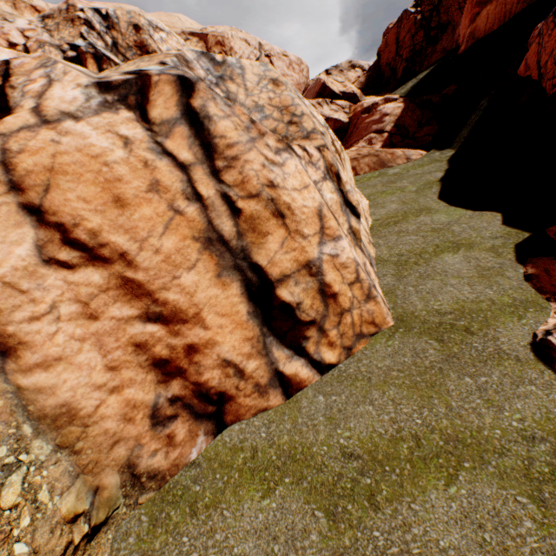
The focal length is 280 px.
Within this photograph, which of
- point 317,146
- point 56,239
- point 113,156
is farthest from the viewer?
point 317,146

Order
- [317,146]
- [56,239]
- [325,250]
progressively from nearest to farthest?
[56,239], [325,250], [317,146]

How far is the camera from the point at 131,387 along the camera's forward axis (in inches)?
198

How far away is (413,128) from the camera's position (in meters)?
20.8

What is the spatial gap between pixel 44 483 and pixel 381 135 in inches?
981

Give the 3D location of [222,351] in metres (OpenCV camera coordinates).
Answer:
(-1.14, 1.52, 5.74)

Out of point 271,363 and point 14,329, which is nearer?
point 14,329

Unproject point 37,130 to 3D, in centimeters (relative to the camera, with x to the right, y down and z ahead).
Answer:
(-432, -265, 500)

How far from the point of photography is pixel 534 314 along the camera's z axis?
21.4 feet

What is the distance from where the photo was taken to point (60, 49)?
34.8 metres

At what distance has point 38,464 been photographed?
4102 millimetres

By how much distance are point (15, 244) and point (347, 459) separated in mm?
6694

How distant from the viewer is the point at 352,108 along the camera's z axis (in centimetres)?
2688

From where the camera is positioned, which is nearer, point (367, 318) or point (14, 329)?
point (14, 329)

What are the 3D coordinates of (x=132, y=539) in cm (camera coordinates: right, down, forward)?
(-240, 432, 459)

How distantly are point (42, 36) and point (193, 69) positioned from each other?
44.7 meters

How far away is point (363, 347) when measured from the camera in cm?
692

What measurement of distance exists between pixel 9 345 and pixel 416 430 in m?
6.97

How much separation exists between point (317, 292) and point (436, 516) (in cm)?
430

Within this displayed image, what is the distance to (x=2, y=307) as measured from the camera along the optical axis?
429 cm

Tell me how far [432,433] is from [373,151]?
57.2 ft

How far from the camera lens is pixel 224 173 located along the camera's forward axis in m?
6.18

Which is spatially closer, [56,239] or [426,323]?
[56,239]
